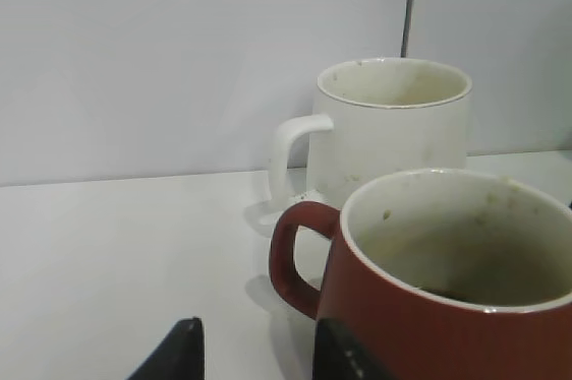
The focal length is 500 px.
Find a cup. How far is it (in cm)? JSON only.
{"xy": [390, 115], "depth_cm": 23.6}
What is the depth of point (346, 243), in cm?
15.4
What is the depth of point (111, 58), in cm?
31.4
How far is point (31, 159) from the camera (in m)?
0.347
